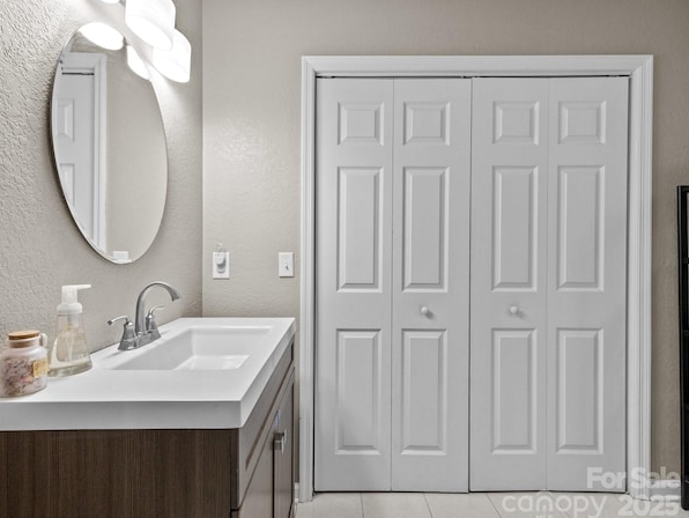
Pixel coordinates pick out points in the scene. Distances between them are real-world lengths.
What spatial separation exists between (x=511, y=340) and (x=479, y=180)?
786 mm

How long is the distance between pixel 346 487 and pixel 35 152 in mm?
1941

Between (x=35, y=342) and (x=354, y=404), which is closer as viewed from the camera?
(x=35, y=342)

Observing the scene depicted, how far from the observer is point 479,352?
2.23 meters

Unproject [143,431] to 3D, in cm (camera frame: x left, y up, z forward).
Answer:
(37, -32, 84)

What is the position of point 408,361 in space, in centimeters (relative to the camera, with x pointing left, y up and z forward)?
(-31, -50, 222)

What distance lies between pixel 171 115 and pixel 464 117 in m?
1.33

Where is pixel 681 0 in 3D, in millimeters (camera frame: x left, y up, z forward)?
(-1601, 1228, 2194)

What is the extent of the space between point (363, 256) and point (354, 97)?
2.51ft

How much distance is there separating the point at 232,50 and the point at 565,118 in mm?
1633

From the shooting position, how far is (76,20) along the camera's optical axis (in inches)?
47.8

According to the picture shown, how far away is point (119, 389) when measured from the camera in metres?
0.90

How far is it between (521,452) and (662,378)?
2.48 feet

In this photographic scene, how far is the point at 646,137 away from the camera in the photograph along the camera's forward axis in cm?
216

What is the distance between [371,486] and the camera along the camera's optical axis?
2226 mm

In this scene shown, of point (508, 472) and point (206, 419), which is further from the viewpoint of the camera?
point (508, 472)

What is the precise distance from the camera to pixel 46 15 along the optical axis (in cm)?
108

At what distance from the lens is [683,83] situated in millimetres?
2188

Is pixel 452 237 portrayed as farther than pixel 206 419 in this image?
Yes

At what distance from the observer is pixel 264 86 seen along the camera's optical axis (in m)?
2.20

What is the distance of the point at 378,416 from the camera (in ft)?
7.29
